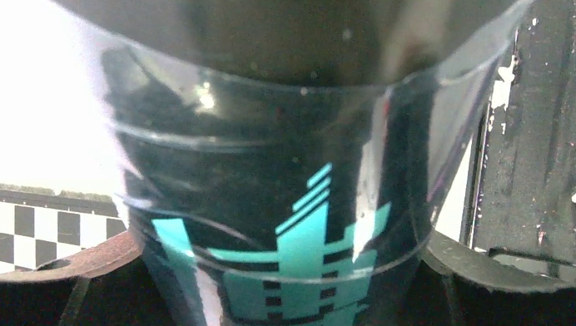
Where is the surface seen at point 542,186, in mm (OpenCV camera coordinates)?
(178, 17, 240)

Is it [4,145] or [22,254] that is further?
[4,145]

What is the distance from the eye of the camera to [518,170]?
246 mm

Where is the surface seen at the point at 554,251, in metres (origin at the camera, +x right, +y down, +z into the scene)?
(0.186, 0.062, 0.239)

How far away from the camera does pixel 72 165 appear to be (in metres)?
0.419

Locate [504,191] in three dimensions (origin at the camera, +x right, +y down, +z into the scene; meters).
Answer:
(0.157, 0.021, 0.251)

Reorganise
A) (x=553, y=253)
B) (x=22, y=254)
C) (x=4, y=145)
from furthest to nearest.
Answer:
(x=4, y=145) → (x=22, y=254) → (x=553, y=253)

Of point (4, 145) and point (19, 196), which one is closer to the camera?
point (19, 196)

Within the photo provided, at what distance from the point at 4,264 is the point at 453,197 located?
1.645ft

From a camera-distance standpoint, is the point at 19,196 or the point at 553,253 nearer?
the point at 553,253

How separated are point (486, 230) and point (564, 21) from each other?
0.154 m

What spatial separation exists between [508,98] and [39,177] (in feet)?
1.634

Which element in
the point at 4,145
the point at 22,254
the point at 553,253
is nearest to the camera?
the point at 553,253

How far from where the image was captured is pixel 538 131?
0.239 meters

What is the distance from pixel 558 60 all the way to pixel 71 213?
464 millimetres

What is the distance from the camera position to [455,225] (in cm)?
26.6

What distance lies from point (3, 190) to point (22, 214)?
0.168 feet

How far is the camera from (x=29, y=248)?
1.386ft

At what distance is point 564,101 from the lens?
23.2cm

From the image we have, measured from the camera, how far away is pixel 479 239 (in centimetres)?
25.9

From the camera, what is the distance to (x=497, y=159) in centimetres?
25.2

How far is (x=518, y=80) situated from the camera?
243 mm

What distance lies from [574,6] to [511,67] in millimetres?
53
